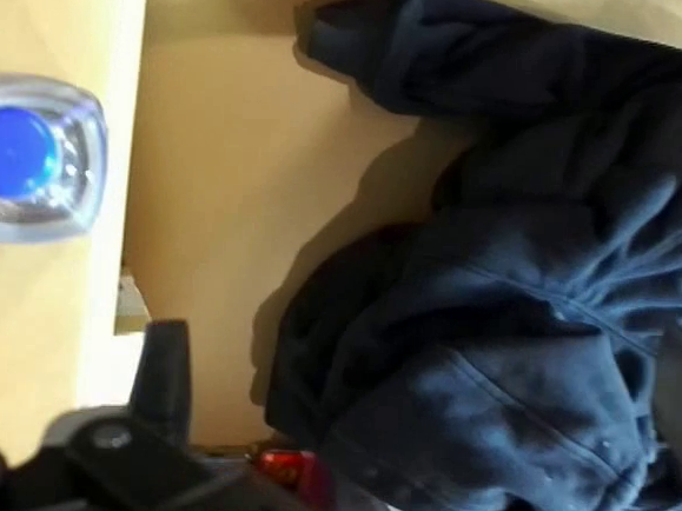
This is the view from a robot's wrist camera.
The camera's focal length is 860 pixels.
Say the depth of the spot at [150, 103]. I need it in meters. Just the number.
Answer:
0.685
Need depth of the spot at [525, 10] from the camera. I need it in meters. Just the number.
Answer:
0.758
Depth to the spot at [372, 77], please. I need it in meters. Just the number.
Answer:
0.671
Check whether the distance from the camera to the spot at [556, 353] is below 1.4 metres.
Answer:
Yes
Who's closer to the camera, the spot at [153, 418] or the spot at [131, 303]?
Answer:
spot at [153, 418]
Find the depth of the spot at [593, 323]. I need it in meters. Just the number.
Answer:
0.658
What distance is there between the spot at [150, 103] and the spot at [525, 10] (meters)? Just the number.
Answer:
0.330
